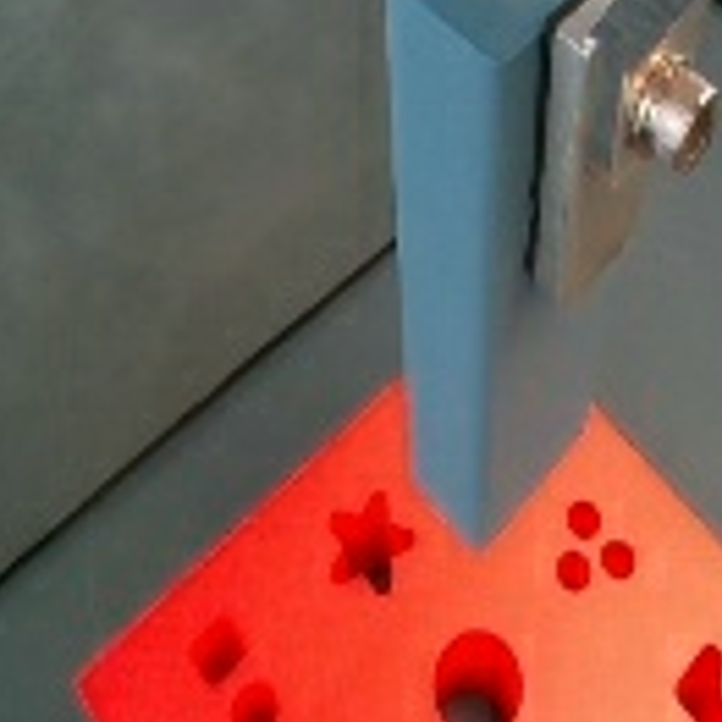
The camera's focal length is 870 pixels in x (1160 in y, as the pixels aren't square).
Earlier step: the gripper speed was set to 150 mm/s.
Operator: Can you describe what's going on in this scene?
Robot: A blue, square-edged bar stands over a bright red board with holes of various shapes, including a star and a cluster of three small circles. A metal bracket with a bolt is next to the bar at the upper right. The surfaces around the board are plain grey.
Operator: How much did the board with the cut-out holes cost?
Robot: Can't tell from the photo.
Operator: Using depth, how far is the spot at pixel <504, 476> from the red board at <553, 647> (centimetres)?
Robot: 17.8 cm
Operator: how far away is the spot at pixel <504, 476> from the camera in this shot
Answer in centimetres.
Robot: 18.7 cm
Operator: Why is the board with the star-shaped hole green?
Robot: It isn't green; it's red.
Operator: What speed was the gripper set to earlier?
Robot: 150 mm/s
